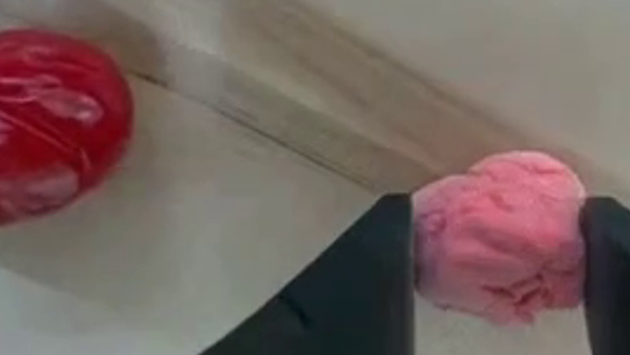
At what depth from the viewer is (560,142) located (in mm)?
113

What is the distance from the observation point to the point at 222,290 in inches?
4.87

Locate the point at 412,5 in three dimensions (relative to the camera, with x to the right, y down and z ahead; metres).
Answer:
(0.014, -0.024, 0.107)

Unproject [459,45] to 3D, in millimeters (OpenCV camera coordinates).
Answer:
(21, -19, 108)

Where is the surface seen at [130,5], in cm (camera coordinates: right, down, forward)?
(-2.5, -2.4, 10.9)

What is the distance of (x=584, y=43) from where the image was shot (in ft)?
0.35

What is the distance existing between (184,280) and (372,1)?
0.169 feet

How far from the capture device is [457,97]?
4.38 inches

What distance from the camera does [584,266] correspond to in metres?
0.10

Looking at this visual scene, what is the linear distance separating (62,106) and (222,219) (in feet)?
0.10

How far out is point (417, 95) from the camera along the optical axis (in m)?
0.11

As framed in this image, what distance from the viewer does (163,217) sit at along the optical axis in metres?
0.12

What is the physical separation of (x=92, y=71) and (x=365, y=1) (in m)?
0.04

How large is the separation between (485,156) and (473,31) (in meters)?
0.02

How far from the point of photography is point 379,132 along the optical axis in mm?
114

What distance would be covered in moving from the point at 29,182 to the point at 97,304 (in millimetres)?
32

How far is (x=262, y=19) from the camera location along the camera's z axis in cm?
10.9
